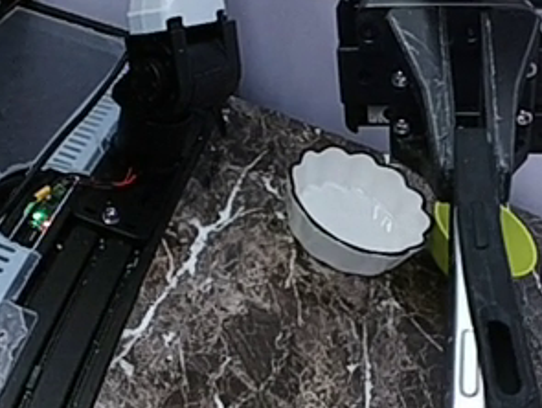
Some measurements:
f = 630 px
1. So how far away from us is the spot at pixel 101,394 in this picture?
Seen from the camera, the spot at pixel 101,394 lies at a depth of 39.3 cm.
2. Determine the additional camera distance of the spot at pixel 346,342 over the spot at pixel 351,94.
Behind the spot at pixel 351,94, at a greater camera distance, sits the spot at pixel 346,342, by 21.8 cm.
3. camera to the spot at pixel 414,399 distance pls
The image puts the spot at pixel 414,399 at a depth of 46.7 cm.
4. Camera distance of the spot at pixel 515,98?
The z-distance from the camera to the spot at pixel 515,98 is 19.4 cm.
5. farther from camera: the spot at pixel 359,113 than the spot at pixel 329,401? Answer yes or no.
No.
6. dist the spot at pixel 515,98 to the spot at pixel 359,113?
From the spot at pixel 515,98 to the spot at pixel 359,113 it is 8.9 cm.
